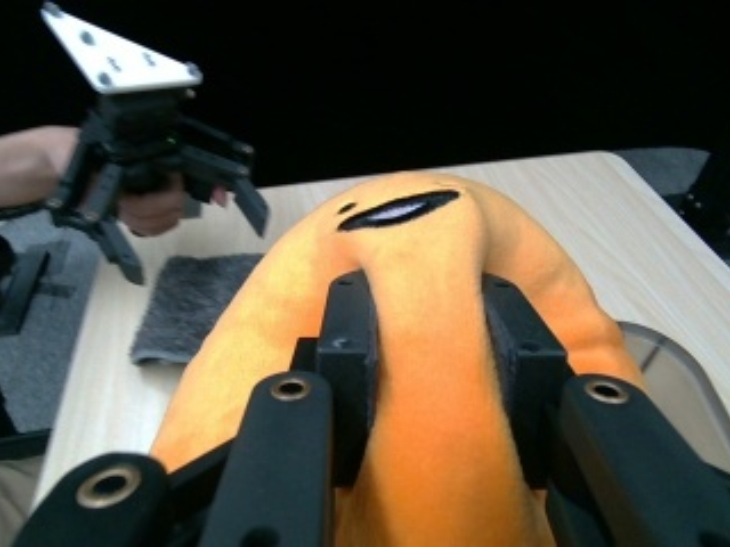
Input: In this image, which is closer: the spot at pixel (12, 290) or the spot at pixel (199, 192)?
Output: The spot at pixel (199, 192).
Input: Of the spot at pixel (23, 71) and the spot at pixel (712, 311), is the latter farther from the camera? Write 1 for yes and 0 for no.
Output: 0
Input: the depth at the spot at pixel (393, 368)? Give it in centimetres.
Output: 8.4 centimetres.
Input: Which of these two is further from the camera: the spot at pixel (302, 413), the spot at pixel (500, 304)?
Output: The spot at pixel (500, 304).
